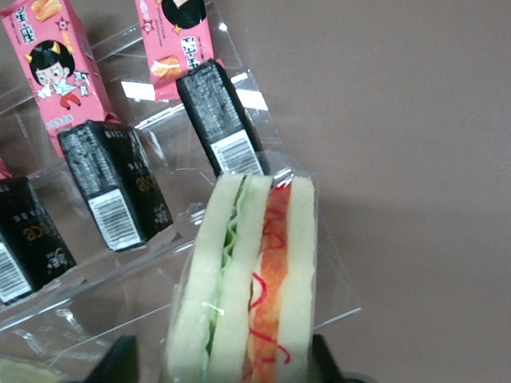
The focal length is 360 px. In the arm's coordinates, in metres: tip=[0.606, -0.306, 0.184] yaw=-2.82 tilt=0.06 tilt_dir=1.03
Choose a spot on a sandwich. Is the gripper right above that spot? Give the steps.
Sandwich: at (247, 305)
Where the gripper would land: (224, 344)
Error right in the image ≈ 0.011 m
Error up in the image ≈ 0.023 m
Image right, in the arm's axes = (cos(yaw), sin(yaw)) = (cos(-2.82), sin(-2.82)) = (-0.949, -0.316)
Image up, in the arm's axes = (-sin(yaw), cos(yaw)) = (0.316, -0.949)
Move = error right · image right + error up · image up = 0.011 · (-0.949, -0.316) + 0.023 · (0.316, -0.949) = (-0.003, -0.025) m
Goal = tip + move = (0.606, -0.306) + (-0.003, -0.025) = (0.603, -0.331) m
Length of the move = √((-0.003)² + (-0.025)²) = 0.025 m
Lined up (within 0.02 m)? 0.025 ≥ 0.02, so no
